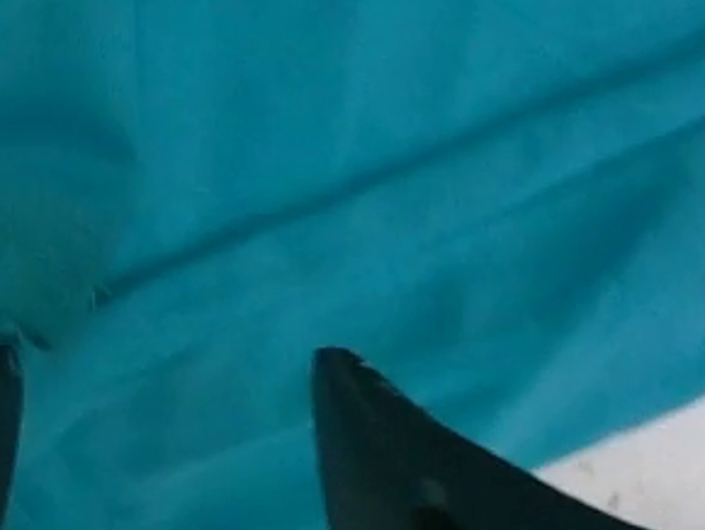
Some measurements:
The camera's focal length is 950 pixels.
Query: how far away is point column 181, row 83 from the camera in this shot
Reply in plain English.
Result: The distance between the lens and point column 181, row 83 is 18.8 centimeters.
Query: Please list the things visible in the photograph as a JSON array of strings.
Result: ["teal fabric", "dark gripper fingers", "white surface"]
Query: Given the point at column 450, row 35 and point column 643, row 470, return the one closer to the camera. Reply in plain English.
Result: Between the point at column 450, row 35 and point column 643, row 470, the one more in the foreground is the point at column 450, row 35.
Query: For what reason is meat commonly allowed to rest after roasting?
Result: Meat is rested after roasting so that it retains more of its juices when it is carved.
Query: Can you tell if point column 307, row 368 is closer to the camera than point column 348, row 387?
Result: No.
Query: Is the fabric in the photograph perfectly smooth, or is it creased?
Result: The fabric is creased, with folds running diagonally across it.
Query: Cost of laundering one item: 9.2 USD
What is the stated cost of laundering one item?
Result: The stated cost of laundering one item is 9.2 USD.
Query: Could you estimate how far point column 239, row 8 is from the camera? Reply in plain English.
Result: The distance between the camera and point column 239, row 8 comes out to 18.6 centimeters.
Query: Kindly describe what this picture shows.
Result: The picture shows a close view of creased teal fabric on a pale surface, with dark gripper fingers at the lower edge of the frame.
